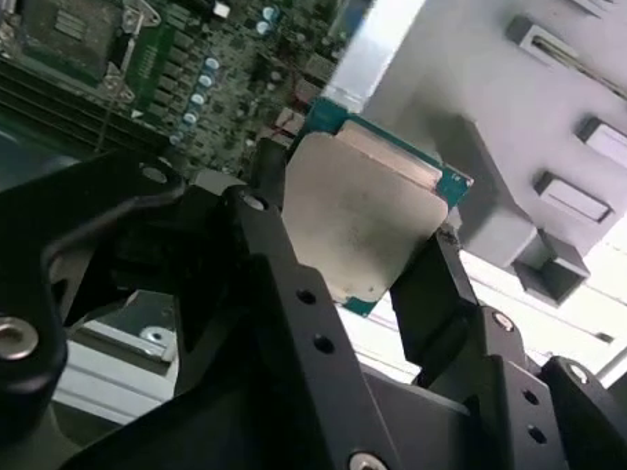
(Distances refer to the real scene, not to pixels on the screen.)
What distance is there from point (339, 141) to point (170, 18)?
260 mm

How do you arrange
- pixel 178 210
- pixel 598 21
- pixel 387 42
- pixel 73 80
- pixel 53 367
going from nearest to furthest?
pixel 53 367
pixel 178 210
pixel 387 42
pixel 598 21
pixel 73 80

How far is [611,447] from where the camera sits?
0.10 m

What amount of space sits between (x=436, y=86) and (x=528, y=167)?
0.09 meters

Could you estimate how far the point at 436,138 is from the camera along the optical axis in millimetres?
389

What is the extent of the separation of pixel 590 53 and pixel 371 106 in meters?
0.15

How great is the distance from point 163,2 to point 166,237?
0.29m

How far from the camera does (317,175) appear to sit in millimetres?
135

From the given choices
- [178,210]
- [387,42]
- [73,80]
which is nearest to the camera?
[178,210]

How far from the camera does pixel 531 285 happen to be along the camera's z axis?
0.41 m

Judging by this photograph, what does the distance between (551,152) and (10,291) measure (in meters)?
0.39

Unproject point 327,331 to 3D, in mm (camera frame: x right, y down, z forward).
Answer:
(2, 14, 80)

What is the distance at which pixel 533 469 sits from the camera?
0.249ft

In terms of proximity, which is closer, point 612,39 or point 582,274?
point 612,39

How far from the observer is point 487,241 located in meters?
0.27

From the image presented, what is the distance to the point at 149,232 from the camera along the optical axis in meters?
0.10

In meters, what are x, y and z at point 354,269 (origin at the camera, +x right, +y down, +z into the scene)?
(0.011, 0.009, 0.150)

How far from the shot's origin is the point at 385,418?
80 mm

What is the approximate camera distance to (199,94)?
36.2 cm

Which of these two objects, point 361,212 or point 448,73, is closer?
point 361,212

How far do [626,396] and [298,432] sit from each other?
6.152ft

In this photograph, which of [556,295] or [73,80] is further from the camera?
[556,295]

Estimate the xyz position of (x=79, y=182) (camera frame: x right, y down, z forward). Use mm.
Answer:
(-39, -9, 91)
